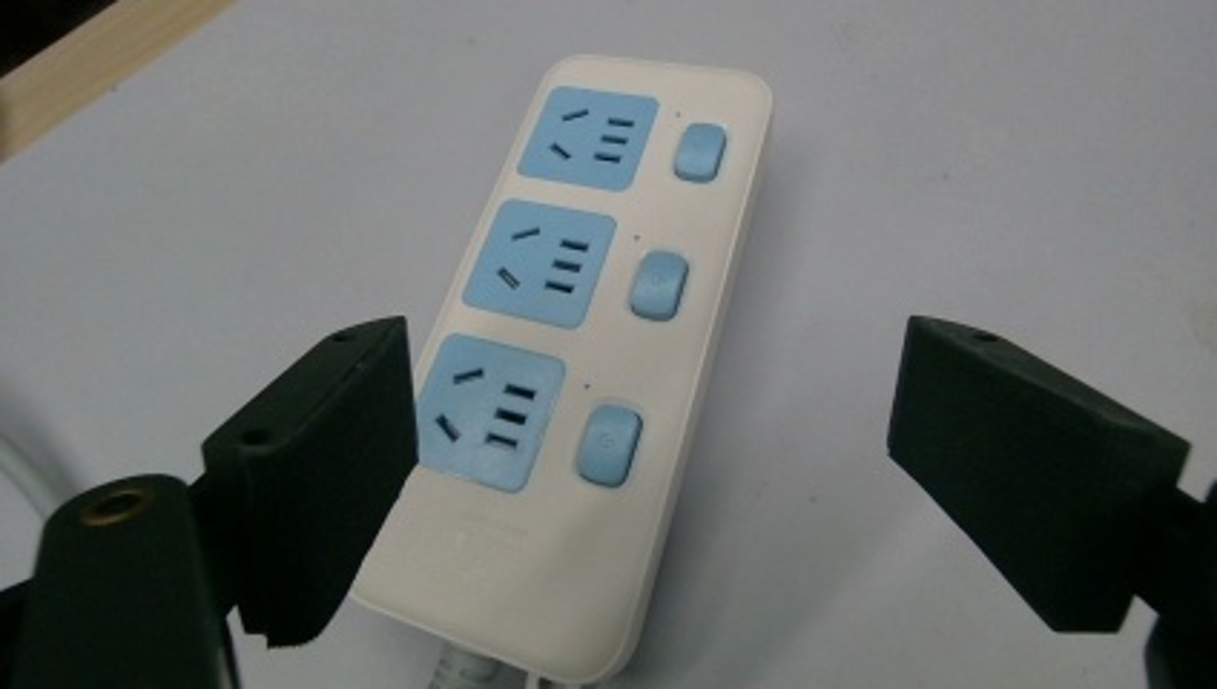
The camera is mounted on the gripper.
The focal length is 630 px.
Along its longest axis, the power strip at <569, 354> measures 165 mm.
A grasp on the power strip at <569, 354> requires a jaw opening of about 69 mm.
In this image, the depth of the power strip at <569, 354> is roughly 154 mm.
